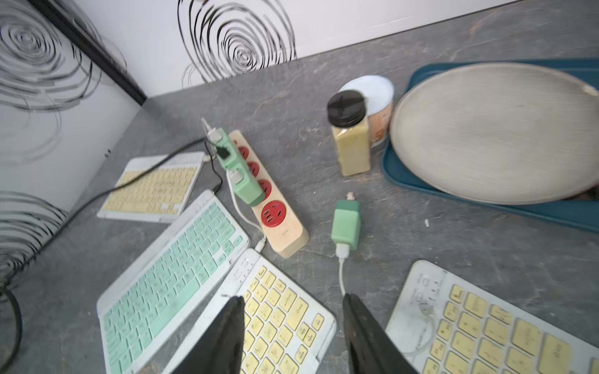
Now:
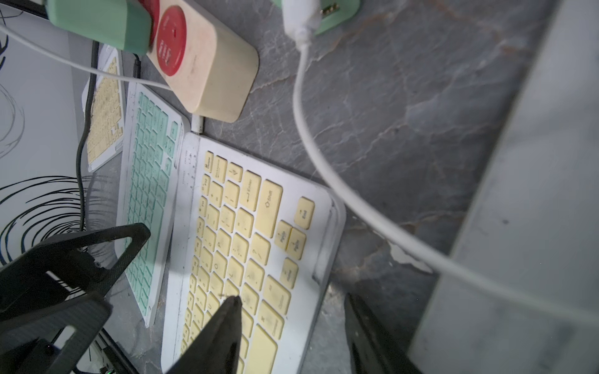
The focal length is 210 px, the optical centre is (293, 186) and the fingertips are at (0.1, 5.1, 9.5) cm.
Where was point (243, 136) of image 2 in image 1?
[288, 267]
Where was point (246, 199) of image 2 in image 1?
[284, 303]
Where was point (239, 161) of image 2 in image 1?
[285, 280]
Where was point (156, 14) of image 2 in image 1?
[267, 194]
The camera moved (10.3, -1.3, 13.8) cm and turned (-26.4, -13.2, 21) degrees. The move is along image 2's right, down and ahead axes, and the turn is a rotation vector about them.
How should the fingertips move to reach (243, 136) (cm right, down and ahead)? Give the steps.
Same point in image 1: (288, 267)
Lens distortion: small
Without the rotation = (288, 267) rotated by (26.4, 13.2, -21) degrees = (347, 157)
Parallax in x = 347 - 243 = 104 px
Pixels from centre = 347 - 293 = 54 px
Depth = (focal length * move right - pixels from centre * move ahead) / parallax = (210 * 10.3 - 54 * 13.8) / 104 = (2163 - 745.2) / 104 = 1417.8 / 104 = 13.6 cm
Right of the camera ~ -3.3 cm
Down from the camera ~ -3.0 cm
Offset = (right, down, depth) - fingertips = (-3.3, -3.0, 13.6) - (0.1, 5.1, 9.5) = (-3.4, -8.1, 4.1) cm
Would the fingertips close on that exact spot? no
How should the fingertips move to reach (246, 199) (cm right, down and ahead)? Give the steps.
Same point in image 1: (284, 303)
Lens distortion: small
Without the rotation = (284, 303) rotated by (26.4, 13.2, -21) degrees = (353, 187)
Parallax in x = 353 - 246 = 107 px
Pixels from centre = 353 - 293 = 60 px
Depth = (focal length * move right - pixels from centre * move ahead) / parallax = (210 * 10.3 - 60 * 13.8) / 107 = (2163 - 828) / 107 = 1335 / 107 = 12.5 cm
Right of the camera = (x - centre x) * depth / focal length = (246 - 293) * 12.5 / 210 = -2.8 cm
Down from the camera = (y - centre y) * depth / focal length = (199 - 186) * 12.5 / 210 = 0.8 cm
Offset = (right, down, depth) - fingertips = (-2.8, 0.8, 12.5) - (0.1, 5.1, 9.5) = (-2.9, -4.3, 3.0) cm
Would the fingertips close on that exact spot? no
